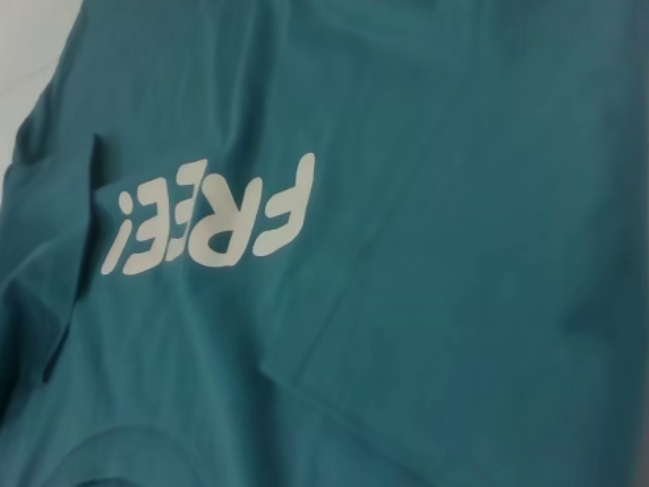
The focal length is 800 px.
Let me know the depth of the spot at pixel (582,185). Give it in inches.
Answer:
10.1 inches
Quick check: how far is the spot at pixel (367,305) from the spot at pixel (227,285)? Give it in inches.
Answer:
3.4 inches
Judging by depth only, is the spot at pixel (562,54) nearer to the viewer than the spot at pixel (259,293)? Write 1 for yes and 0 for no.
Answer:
1
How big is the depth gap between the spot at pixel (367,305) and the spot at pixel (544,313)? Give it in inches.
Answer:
2.0 inches
